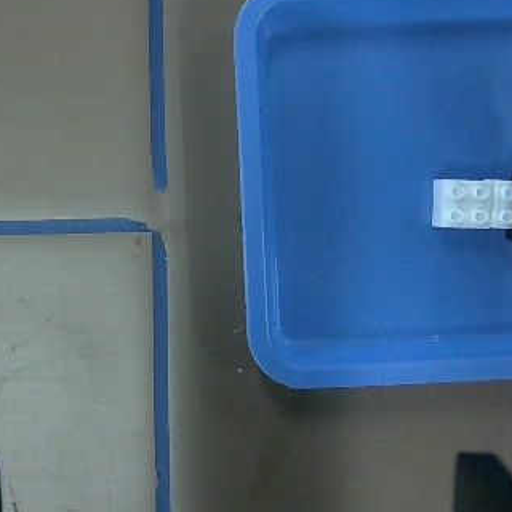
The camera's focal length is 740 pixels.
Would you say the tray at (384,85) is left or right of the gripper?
right

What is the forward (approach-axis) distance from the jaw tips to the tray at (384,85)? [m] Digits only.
0.365

